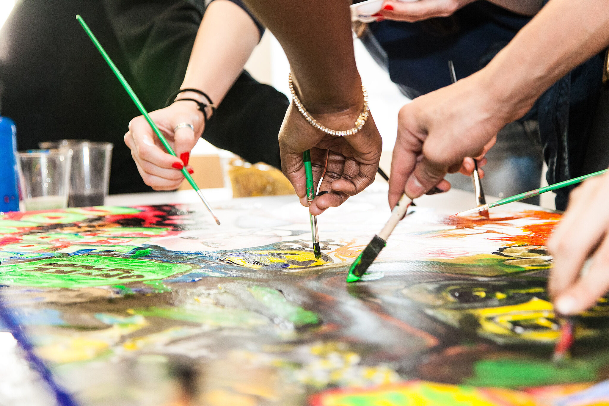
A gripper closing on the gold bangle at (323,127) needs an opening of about 59 millimeters.
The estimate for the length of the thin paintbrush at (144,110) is 230 millimeters.
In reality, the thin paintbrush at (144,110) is 5 millimeters wide.
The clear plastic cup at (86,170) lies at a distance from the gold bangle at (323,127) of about 350 millimeters.
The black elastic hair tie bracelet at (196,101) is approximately 48 millimeters in width.
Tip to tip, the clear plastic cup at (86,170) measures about 78 millimeters.
